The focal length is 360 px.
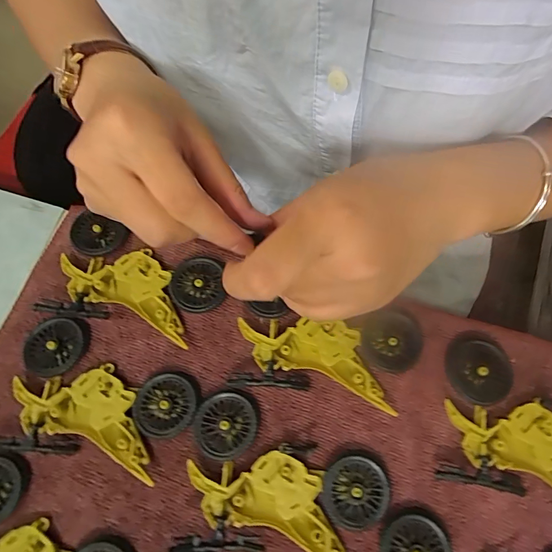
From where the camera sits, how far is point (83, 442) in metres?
0.241

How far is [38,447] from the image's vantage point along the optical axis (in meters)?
0.231

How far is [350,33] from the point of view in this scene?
0.554 feet

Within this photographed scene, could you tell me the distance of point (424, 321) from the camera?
229 millimetres

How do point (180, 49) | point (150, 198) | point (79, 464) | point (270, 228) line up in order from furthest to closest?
point (79, 464)
point (180, 49)
point (270, 228)
point (150, 198)

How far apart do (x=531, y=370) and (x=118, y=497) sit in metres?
0.260

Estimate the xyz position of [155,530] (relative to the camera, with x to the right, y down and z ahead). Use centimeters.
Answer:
(-6.7, 14.6, 22.1)

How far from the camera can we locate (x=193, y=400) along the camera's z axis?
0.232 meters

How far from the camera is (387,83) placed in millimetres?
178

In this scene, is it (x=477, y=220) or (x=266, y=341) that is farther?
(x=266, y=341)

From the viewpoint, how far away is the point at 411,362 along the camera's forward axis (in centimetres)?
21.8

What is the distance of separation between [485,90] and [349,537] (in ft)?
0.803

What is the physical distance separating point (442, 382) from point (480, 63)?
17.5 cm

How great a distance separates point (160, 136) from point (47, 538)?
23.2 centimetres

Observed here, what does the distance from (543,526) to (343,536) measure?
110 mm

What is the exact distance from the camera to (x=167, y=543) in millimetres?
219

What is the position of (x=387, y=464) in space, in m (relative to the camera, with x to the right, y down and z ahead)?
(0.066, 0.111, 0.211)

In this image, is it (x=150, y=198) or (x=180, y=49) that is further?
(x=180, y=49)

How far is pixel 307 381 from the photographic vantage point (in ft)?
0.751

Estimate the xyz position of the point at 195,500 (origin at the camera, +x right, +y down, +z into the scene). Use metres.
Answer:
(-0.045, 0.131, 0.223)

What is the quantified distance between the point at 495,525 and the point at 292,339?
15.3 cm

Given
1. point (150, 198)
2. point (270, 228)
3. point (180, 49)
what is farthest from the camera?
point (180, 49)

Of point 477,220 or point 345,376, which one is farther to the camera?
point 345,376
